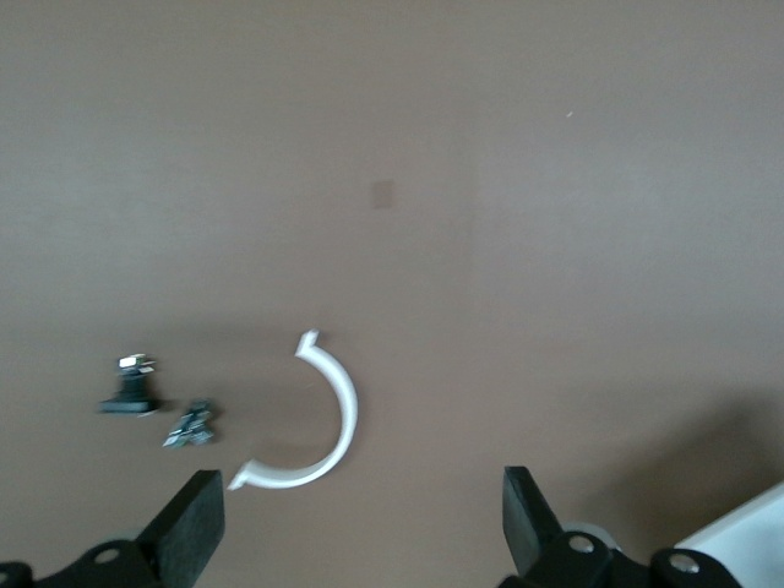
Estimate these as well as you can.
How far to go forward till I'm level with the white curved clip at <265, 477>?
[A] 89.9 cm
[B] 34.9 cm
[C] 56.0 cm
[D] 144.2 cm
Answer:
[B] 34.9 cm
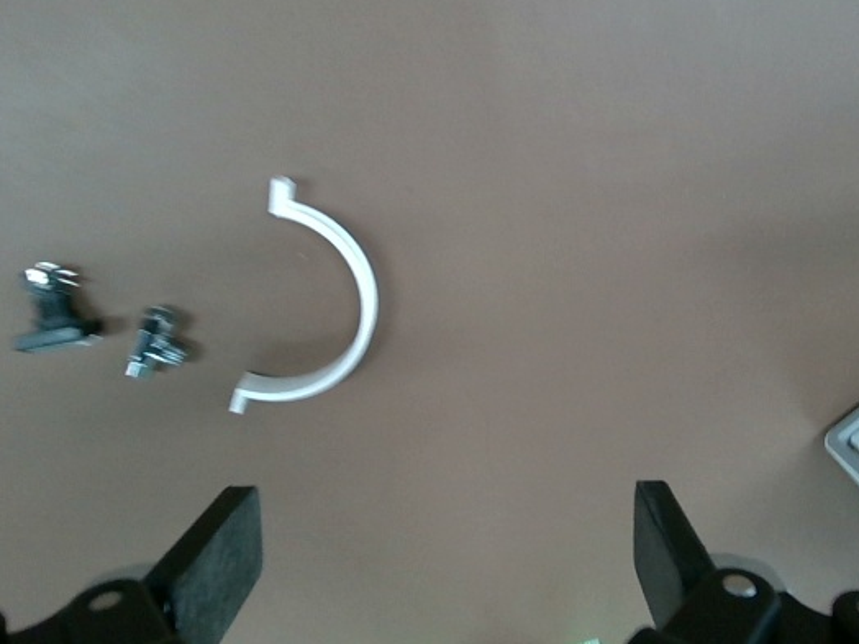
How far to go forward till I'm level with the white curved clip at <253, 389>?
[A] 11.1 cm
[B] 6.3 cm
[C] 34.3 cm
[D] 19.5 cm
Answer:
[C] 34.3 cm
